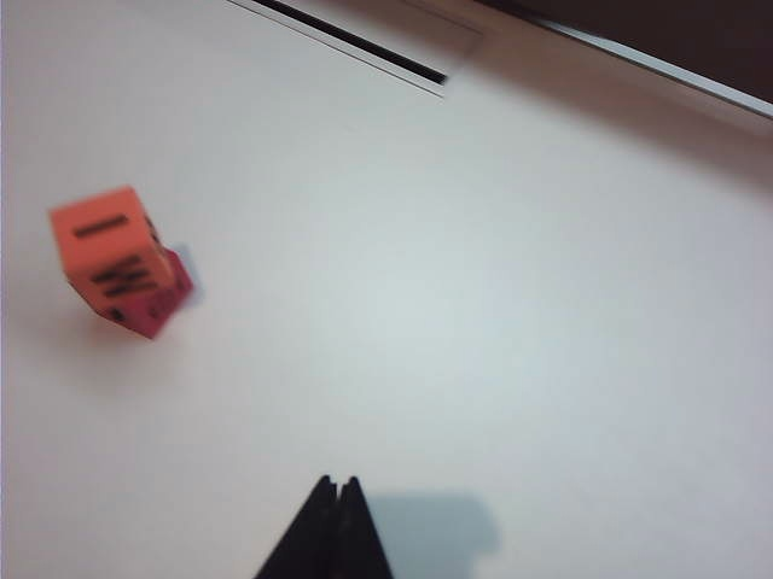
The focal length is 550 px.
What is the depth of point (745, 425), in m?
0.39
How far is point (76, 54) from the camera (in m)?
0.55
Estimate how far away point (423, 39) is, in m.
0.58
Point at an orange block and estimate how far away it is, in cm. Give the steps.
Position in the image: (111, 252)
Opposite edges: (91, 196), (127, 297)
Size in the image = √((127 − 91)² + (297 − 196)²) = 107 px
Real size ≈ 6.6 cm
Depth = focal length × real size / size in the image = 550 × 6.6 / 107 = 33.9 cm
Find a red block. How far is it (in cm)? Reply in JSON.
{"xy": [143, 314], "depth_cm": 38.2}
